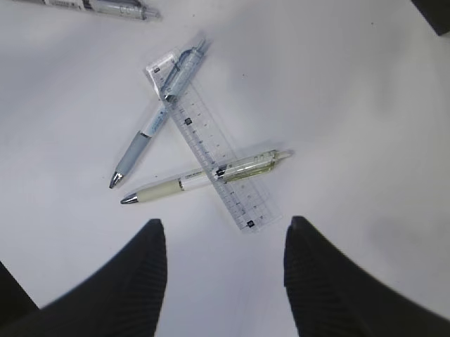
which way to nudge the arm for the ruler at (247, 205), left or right Right.
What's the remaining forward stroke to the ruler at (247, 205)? 154 millimeters.
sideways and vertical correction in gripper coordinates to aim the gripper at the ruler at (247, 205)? Right 24 millimeters and down 90 millimeters.
